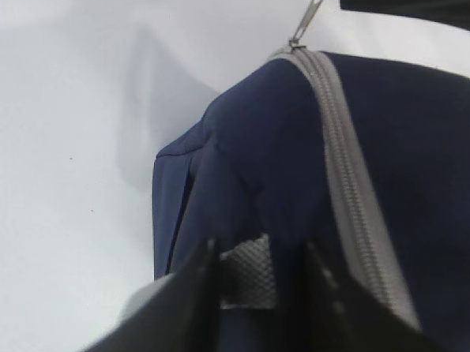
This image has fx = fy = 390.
Distance from the claw tips to the grey handle at (249, 281) is estimated at 21 mm.
